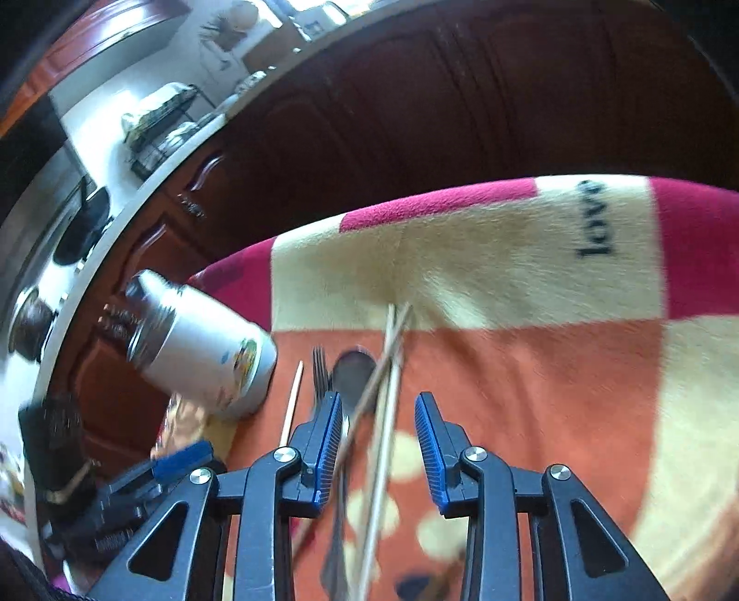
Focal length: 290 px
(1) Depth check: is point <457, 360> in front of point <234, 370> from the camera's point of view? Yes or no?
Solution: Yes.
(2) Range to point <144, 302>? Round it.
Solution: Approx. 18 cm.
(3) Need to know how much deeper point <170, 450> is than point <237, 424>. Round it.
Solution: Approx. 5 cm.
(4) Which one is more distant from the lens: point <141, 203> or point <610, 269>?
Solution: Point <141, 203>.
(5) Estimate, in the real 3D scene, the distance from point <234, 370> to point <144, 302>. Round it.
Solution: Approx. 10 cm.
